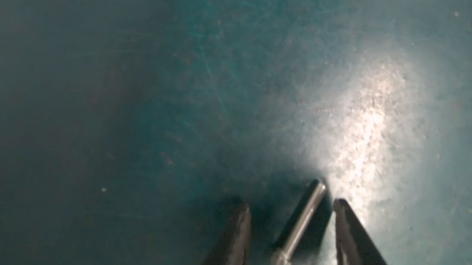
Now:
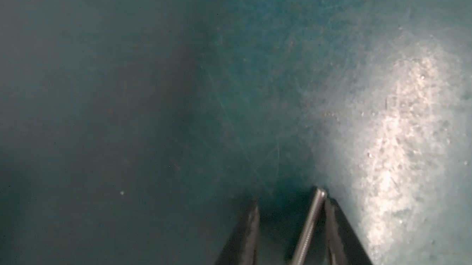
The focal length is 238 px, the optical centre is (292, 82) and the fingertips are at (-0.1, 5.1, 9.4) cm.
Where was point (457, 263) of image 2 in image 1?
[429, 246]
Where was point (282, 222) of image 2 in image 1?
[274, 214]
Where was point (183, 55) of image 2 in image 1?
[181, 47]
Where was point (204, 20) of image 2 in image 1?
[205, 13]
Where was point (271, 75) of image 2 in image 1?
[270, 71]
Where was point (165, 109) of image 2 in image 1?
[158, 100]
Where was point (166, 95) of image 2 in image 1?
[159, 87]
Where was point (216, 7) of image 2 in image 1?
[218, 2]
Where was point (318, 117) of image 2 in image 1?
[312, 112]
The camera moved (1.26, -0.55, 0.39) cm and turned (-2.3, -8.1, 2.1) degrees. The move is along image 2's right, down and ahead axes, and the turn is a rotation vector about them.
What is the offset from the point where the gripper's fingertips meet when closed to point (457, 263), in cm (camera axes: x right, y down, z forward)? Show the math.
Same point in image 1: (429, 246)
Lens distortion: small
With the camera's turn undone = (429, 246) rotated by (2.3, 8.1, -2.1) degrees = (480, 242)
Shift in x = 480 - 457 = 23 px
Pixels from centre = 480 - 292 = 188 px
Depth = (focal length · move right - pixels from centre · move ahead) / shift = (238 · 1.26 - 188 · 0.39) / 23 = (299.88 - 73.32) / 23 = 226.56 / 23 = 9.9 cm
Right of the camera ≈ 6.9 cm
Down from the camera ≈ 7.1 cm
Offset = (right, down, depth) - fingertips = (6.9, 7.1, 9.9) - (-0.1, 5.1, 9.4) = (7.0, 2.0, 0.5) cm
Is that point where the fingertips would close? no
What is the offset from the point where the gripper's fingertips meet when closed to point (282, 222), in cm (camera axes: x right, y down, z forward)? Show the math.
Same point in image 1: (274, 214)
Lens distortion: small
With the camera's turn undone = (274, 214) rotated by (2.3, 8.1, -2.1) degrees = (312, 202)
Shift in x = 312 - 282 = 30 px
Pixels from centre = 312 - 292 = 20 px
Depth = (focal length · move right - pixels from centre · move ahead) / shift = (238 · 1.26 - 20 · 0.39) / 30 = (299.88 - 7.8) / 30 = 292.08 / 30 = 9.7 cm
Right of the camera ≈ -0.4 cm
Down from the camera ≈ 5.4 cm
Offset = (right, down, depth) - fingertips = (-0.4, 5.4, 9.7) - (-0.1, 5.1, 9.4) = (-0.3, 0.3, 0.3) cm
Is that point where the fingertips would close? yes
